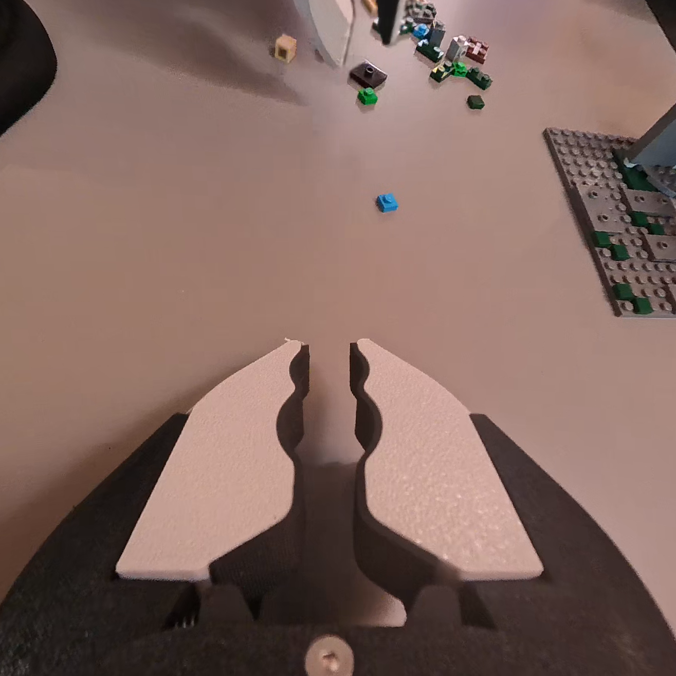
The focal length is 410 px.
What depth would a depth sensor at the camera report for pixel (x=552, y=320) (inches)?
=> about 8.0 inches
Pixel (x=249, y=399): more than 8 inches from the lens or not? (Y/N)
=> N
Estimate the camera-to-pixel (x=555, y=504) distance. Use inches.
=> about 2.9 inches
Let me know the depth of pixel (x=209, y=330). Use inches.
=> about 6.3 inches
